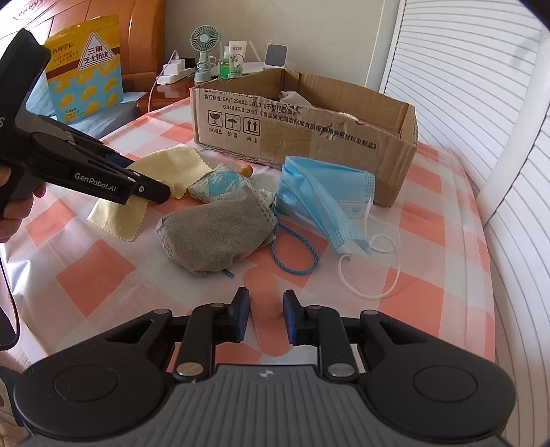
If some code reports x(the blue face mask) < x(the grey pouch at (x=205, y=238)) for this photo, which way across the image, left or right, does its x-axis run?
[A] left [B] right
A
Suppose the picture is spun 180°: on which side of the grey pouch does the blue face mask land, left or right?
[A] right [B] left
B
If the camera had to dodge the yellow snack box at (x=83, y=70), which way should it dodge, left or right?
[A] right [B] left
A
